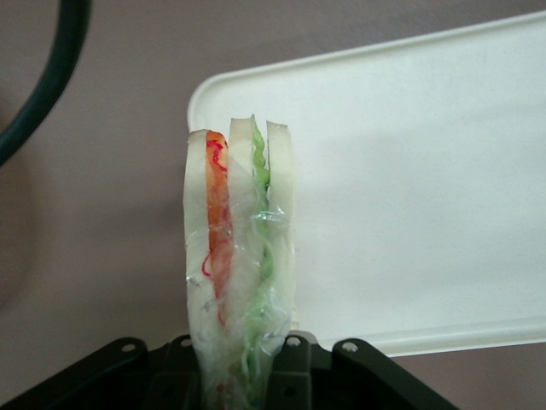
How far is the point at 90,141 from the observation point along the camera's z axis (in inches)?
11.35

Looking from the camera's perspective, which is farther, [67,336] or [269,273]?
[67,336]

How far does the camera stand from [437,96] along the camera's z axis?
10.15 inches

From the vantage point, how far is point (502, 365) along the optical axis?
31.1 cm

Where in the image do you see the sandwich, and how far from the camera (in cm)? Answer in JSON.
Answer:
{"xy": [241, 257], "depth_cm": 11.9}

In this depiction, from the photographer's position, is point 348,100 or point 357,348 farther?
point 348,100

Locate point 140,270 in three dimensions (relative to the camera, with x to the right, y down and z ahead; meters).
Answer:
(-0.129, 0.058, 0.315)

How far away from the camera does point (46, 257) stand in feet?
1.048

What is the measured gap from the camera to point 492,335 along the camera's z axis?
30.3cm

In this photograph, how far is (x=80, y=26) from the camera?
26.6 centimetres

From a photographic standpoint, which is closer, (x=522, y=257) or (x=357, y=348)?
(x=357, y=348)

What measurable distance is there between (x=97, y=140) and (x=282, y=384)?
27.6 cm

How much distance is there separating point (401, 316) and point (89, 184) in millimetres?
310

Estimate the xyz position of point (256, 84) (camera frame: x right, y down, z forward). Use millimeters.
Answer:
(-15, -100, 264)

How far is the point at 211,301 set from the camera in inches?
4.48

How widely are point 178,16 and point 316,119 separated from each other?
0.135 metres

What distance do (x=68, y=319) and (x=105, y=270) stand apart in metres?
0.072

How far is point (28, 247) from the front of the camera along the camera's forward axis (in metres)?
0.318
